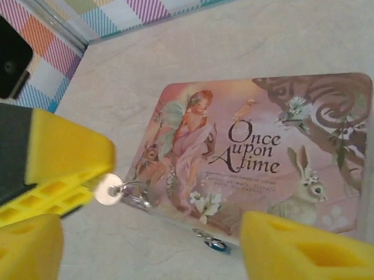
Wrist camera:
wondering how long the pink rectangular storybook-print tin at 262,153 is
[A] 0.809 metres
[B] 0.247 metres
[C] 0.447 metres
[B] 0.247 metres
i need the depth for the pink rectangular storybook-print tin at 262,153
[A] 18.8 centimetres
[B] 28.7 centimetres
[B] 28.7 centimetres
